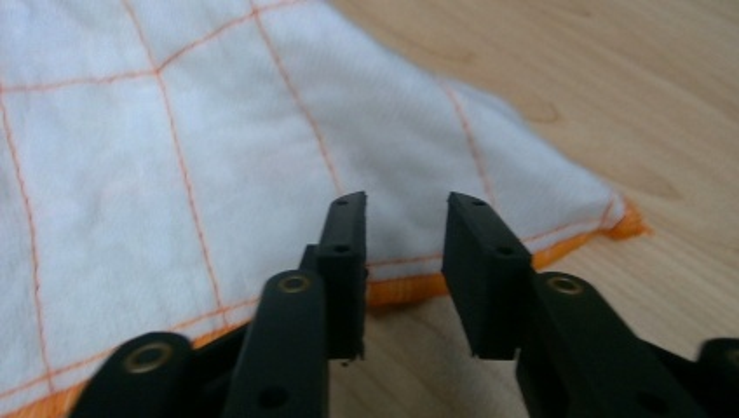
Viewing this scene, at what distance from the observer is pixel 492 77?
15.4 centimetres

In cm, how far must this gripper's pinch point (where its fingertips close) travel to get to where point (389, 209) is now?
0.9

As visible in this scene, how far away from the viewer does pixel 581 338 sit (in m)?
0.057

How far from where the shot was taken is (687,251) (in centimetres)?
13.0

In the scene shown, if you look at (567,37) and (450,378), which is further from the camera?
(567,37)

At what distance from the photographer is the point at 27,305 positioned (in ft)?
0.359

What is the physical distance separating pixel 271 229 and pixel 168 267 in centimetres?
3.3

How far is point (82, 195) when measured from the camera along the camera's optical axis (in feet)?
0.405

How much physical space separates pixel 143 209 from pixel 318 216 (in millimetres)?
57

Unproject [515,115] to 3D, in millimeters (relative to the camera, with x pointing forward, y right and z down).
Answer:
(142, 55, -35)

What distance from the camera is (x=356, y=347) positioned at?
0.078m

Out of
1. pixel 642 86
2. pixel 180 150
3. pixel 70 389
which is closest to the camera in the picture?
pixel 70 389

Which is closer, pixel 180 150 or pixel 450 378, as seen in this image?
pixel 450 378

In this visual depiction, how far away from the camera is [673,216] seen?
135 millimetres

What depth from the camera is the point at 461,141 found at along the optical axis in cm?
11.5

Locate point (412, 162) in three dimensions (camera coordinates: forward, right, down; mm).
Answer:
(117, 14, -15)

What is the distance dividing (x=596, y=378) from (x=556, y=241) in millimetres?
65

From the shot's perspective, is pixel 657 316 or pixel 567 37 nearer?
pixel 657 316

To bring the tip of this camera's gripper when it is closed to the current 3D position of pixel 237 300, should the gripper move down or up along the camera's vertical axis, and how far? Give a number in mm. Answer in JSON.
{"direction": "down", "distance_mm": 19}

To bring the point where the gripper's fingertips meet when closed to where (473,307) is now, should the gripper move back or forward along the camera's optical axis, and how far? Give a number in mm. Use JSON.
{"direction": "back", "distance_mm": 33}

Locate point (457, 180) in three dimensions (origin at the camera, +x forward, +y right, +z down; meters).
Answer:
(0.115, 0.027, -0.009)

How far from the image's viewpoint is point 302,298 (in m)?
0.066

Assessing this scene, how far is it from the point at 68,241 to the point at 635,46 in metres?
0.234

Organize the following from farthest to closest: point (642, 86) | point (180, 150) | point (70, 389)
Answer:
point (642, 86)
point (180, 150)
point (70, 389)

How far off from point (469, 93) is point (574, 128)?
0.049 meters

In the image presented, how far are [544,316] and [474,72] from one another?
0.389 feet

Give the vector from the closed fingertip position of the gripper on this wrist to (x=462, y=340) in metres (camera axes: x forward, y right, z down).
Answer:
(0.002, 0.020, 0.031)
